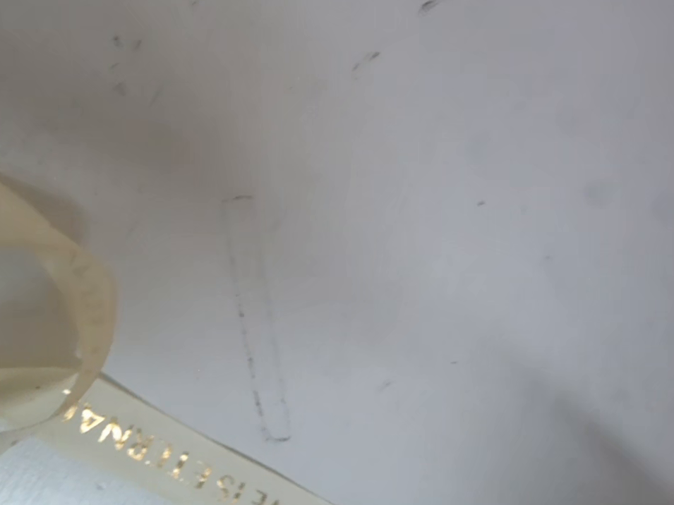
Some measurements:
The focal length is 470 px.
range to the surface at (504, 472): 10.1 inches
camera-to-surface at (310, 290) distance: 7.3 inches
closest to lens, the surface at (608, 317) or the surface at (179, 190): The surface at (179, 190)
distance from the surface at (68, 60) to the surface at (608, 317): 11.4 inches
distance camera to the surface at (68, 60): 5.2 inches
